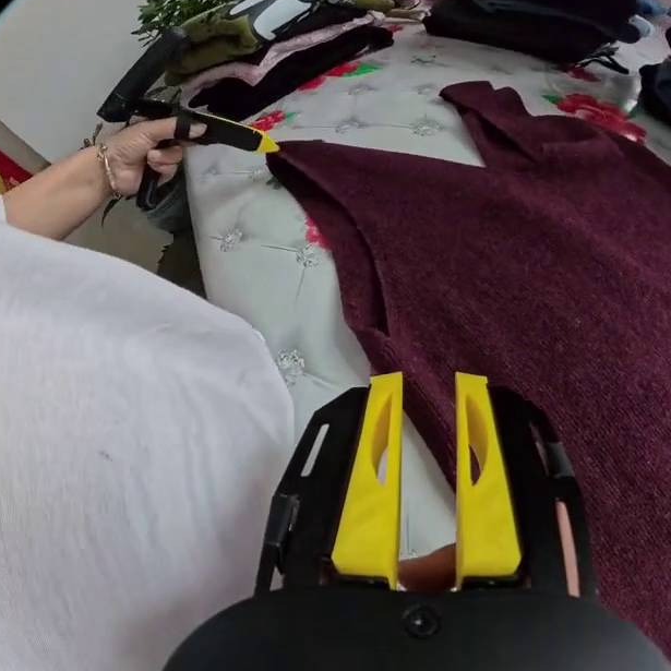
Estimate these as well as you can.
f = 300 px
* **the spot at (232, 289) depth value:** 34.2 centimetres.
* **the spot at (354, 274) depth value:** 28.9 centimetres.
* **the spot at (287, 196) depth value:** 37.7 centimetres.
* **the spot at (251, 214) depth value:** 38.5 centimetres.
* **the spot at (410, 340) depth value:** 23.9 centimetres.
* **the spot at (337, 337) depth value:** 27.1 centimetres.
